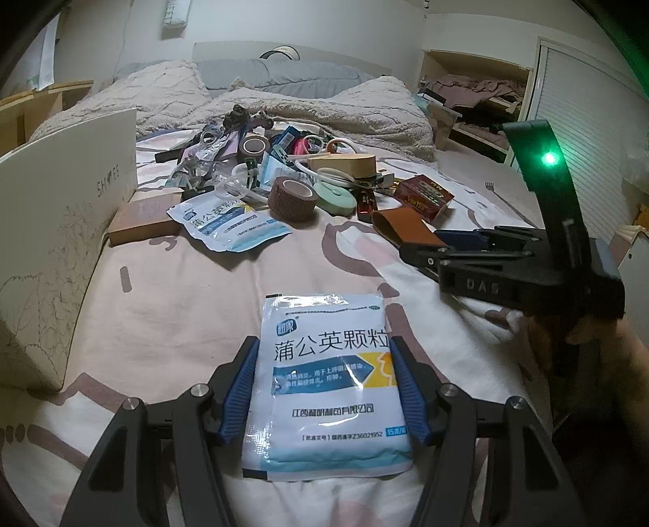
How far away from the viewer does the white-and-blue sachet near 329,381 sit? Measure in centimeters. I'd say 9.8 cm.
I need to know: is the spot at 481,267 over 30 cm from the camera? no
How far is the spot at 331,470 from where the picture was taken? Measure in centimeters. 7.4 cm or so.
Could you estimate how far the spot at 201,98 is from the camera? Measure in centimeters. About 58.1 cm.
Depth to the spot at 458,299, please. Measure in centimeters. Maybe 16.0 cm.
